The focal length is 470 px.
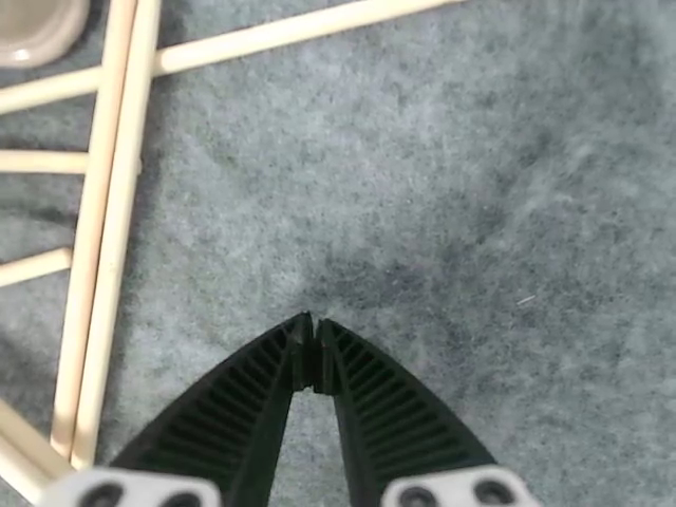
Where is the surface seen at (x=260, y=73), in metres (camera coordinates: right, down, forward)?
(-0.023, -0.048, 0.126)

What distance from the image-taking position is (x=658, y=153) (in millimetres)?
129

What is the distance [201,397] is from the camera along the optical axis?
91mm

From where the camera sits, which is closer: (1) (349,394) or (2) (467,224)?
(1) (349,394)

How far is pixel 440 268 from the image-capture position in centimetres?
13.0

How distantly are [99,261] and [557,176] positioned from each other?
0.12 m

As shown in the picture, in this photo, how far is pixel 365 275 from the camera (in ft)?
0.43

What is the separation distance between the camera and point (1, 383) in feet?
0.43

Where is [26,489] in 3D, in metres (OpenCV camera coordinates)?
(-0.069, 0.050, 0.101)

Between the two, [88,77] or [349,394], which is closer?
[349,394]

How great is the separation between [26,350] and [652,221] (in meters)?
0.17

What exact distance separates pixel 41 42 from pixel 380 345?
116 mm

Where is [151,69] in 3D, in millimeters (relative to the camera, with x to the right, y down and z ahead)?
(-48, -45, 117)

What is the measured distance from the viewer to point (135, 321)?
0.13 meters

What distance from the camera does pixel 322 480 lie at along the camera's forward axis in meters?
0.14

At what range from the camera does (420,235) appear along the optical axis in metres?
0.13

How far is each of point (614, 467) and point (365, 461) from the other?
9.6 centimetres

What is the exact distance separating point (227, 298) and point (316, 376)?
3.4cm

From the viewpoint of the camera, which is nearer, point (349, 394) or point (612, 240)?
point (349, 394)

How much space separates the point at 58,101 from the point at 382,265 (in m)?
0.10

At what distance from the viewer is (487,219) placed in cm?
13.0
